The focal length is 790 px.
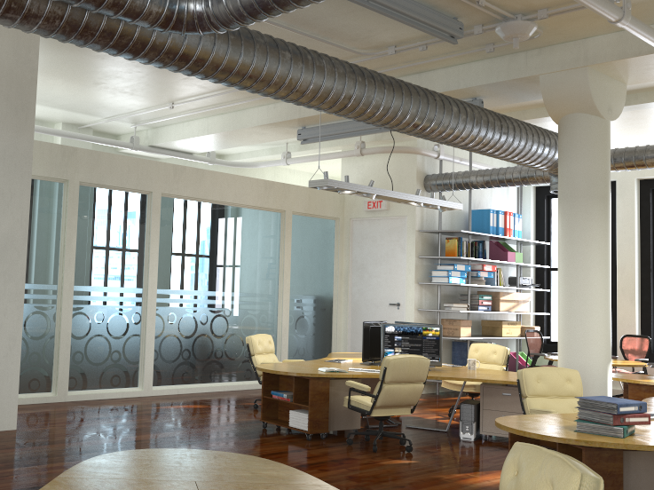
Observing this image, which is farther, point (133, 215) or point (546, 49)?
point (133, 215)

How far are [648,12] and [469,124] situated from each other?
75.7 inches

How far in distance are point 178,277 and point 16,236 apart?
404 centimetres

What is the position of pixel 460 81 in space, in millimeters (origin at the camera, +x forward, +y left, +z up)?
(9886, -1573, 1973)

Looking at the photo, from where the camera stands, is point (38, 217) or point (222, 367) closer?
point (38, 217)

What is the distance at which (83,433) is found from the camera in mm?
8221

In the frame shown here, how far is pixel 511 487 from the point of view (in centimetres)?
357

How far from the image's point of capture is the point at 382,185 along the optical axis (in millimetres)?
14499

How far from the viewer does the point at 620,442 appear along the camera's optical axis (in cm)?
560

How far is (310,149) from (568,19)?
710 centimetres

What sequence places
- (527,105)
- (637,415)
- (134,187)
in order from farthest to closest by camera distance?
1. (527,105)
2. (134,187)
3. (637,415)

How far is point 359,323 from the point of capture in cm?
1466

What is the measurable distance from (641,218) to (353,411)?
8546 millimetres

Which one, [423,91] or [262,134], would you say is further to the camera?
[262,134]

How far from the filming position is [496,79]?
959 centimetres

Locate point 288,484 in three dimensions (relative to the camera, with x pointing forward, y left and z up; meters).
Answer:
(3.67, 0.18, -1.09)

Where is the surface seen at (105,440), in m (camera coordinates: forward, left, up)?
(7.94, 2.28, -2.03)

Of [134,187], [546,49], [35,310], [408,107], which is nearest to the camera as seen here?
[408,107]

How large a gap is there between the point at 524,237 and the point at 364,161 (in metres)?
4.04

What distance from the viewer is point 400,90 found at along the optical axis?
8.00 m

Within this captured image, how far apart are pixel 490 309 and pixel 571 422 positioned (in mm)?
8427

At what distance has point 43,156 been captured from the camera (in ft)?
33.1

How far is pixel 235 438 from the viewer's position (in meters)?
8.62
